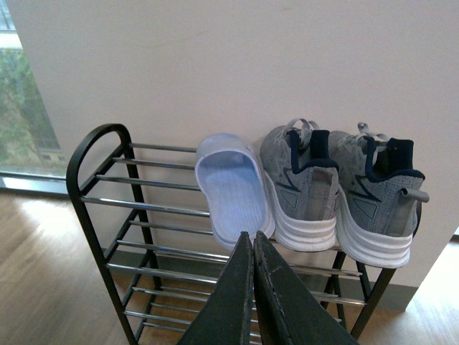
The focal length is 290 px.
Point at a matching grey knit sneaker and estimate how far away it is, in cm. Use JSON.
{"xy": [302, 172], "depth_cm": 31.3}
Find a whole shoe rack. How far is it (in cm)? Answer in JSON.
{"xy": [152, 316], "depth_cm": 63.9}
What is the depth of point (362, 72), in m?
0.471
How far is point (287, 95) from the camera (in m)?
0.508
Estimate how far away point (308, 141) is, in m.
0.399
